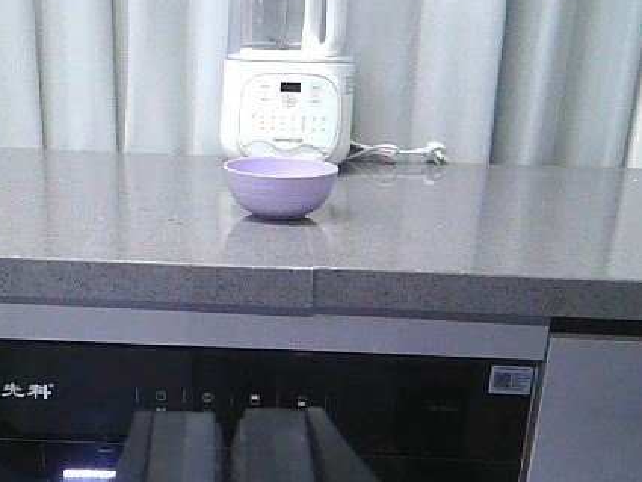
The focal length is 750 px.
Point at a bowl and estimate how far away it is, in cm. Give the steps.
Pixel: (277, 188)
Edge pixels: (228, 188), (331, 188)
Apparent size = 331 - 228 = 103 px
Physical size ≈ 11.7 cm
Distance from the camera = focal length × physical size / apparent size = 750 × 11.7 / 103 = 85.2 cm
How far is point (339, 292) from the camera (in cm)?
70.7
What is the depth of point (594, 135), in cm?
129.6
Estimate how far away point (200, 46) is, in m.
1.27
